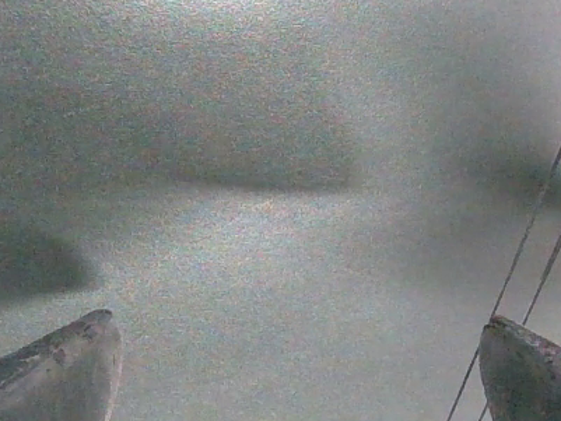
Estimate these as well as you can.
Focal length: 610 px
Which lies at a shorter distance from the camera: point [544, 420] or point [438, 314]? point [544, 420]
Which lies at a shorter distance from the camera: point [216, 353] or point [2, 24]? point [2, 24]
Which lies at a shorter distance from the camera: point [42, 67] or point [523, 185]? point [42, 67]
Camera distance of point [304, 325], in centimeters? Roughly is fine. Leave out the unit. 20
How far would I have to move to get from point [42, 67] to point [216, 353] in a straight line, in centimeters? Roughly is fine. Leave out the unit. 10
